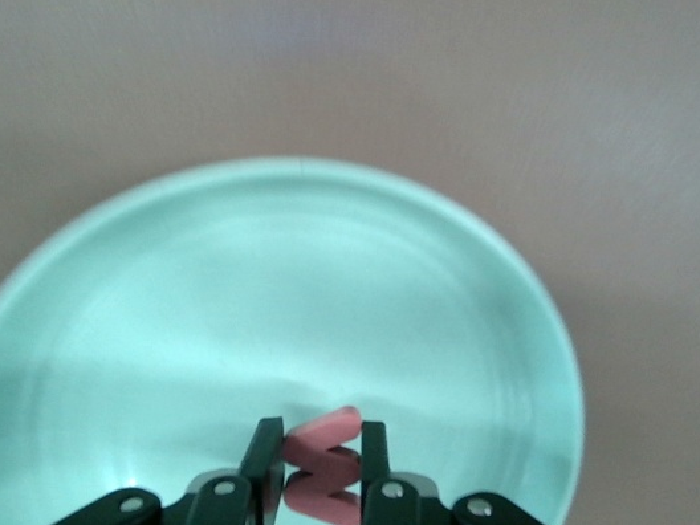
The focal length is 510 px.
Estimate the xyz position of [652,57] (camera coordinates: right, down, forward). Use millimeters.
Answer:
(105, -71, 175)

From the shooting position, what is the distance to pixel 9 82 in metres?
0.152

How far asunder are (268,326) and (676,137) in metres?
0.160

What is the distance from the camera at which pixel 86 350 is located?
0.160 meters

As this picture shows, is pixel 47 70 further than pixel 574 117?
No

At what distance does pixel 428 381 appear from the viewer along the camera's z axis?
0.182 m

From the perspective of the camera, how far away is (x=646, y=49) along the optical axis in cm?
17.4

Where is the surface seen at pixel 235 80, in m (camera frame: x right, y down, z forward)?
(-0.035, -0.056, 0.159)

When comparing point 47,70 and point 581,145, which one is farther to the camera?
point 581,145

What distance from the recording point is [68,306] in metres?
0.151

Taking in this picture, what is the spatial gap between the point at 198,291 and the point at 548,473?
0.450 ft

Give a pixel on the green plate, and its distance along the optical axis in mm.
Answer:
(131,346), 164 mm

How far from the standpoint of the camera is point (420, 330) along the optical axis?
0.177 metres

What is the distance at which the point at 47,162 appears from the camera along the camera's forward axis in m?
0.157

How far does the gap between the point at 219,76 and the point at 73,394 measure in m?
0.110

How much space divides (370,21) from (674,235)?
136 millimetres

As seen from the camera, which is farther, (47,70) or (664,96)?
(664,96)

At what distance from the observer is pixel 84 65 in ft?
0.502
